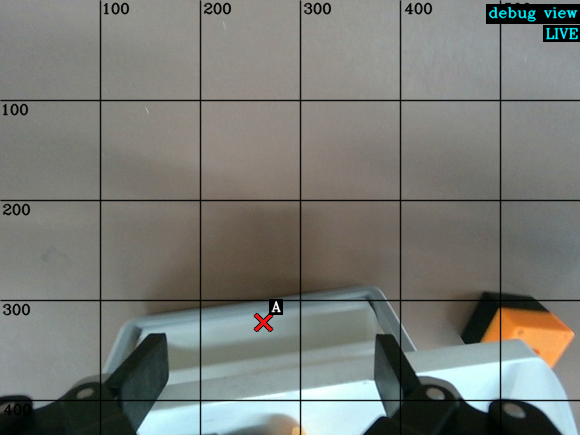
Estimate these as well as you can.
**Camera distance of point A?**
14.9 inches.

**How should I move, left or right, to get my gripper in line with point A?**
Left.

